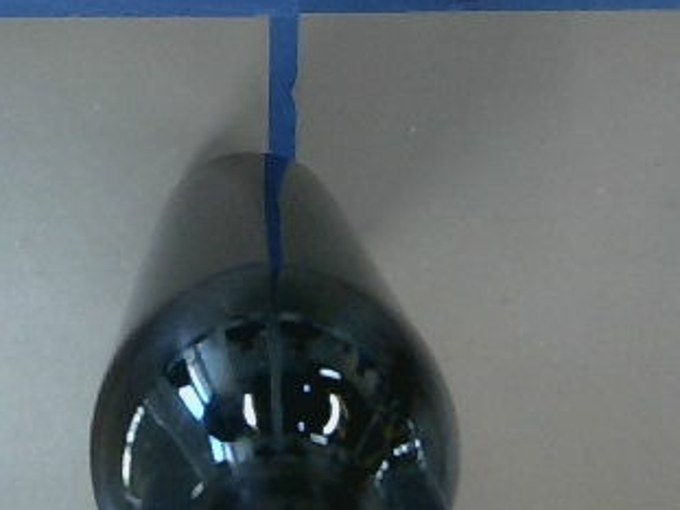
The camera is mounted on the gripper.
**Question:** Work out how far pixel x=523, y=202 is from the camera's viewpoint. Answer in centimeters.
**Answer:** around 36.5cm

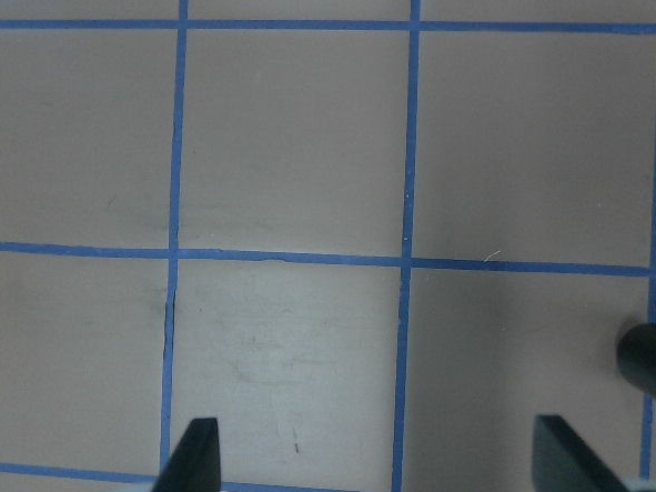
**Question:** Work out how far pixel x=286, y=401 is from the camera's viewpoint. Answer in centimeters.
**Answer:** around 52.9cm

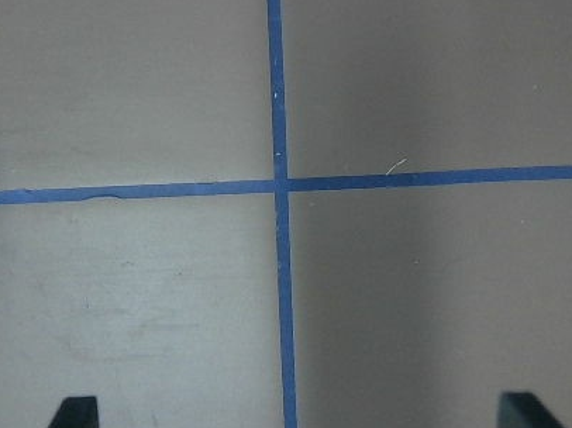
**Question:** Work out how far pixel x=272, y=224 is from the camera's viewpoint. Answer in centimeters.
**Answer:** around 49.1cm

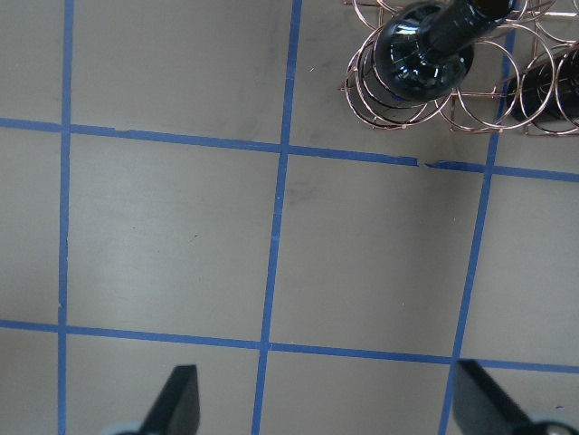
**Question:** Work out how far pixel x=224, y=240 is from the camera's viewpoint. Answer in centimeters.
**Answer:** around 49.1cm

